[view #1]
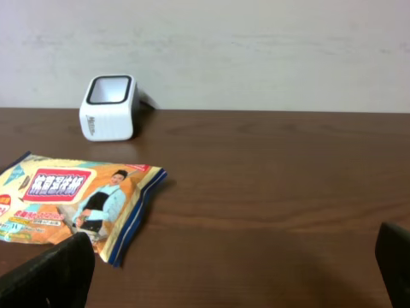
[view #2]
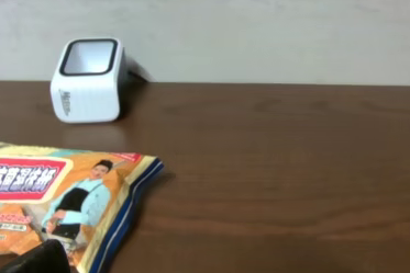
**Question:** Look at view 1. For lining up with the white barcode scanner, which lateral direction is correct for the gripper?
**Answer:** Left

